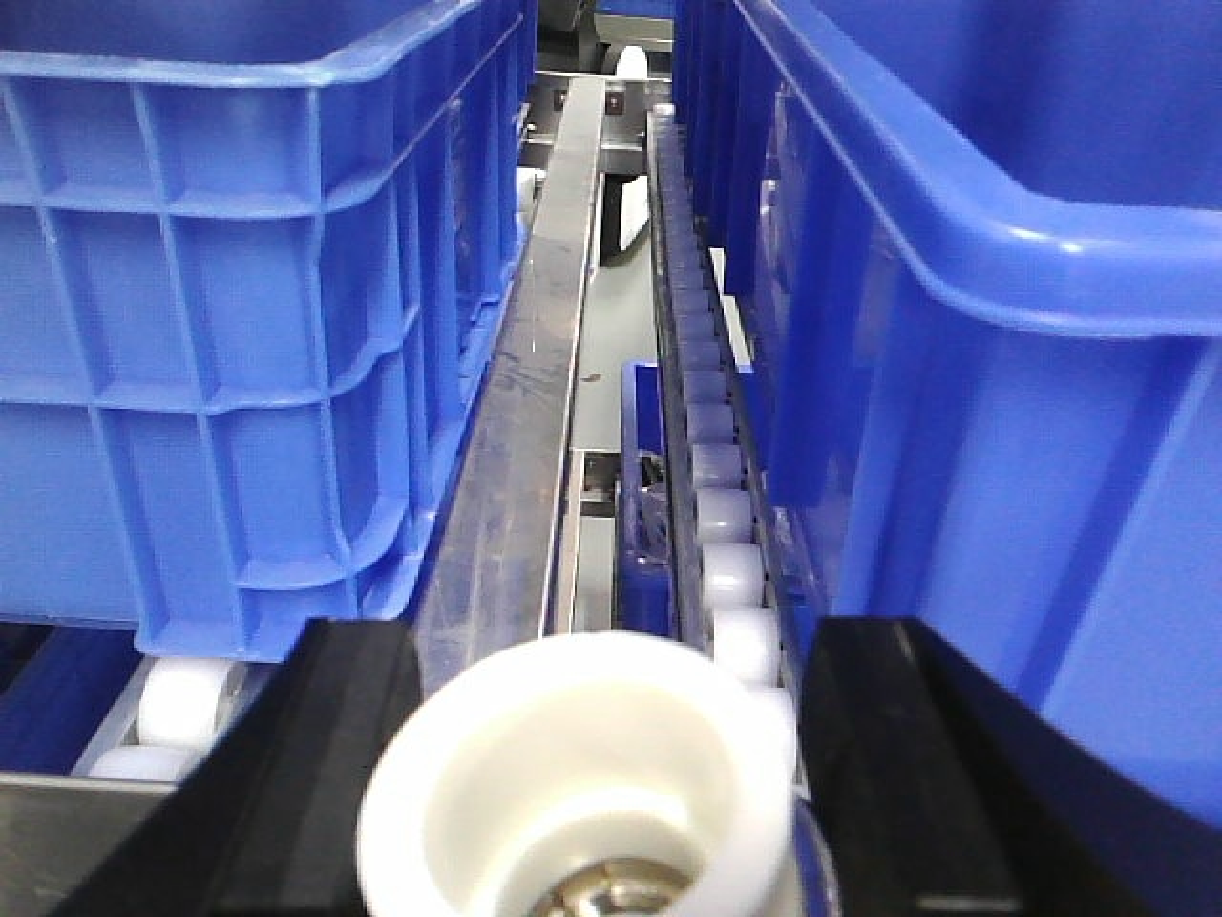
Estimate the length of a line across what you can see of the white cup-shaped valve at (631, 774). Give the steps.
Physical size ≈ 3.6 cm
Edges: (375, 774), (789, 774)
Size in the image = 789 − 375 = 414 px
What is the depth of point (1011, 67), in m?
0.553
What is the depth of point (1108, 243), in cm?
14.5
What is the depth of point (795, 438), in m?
0.334
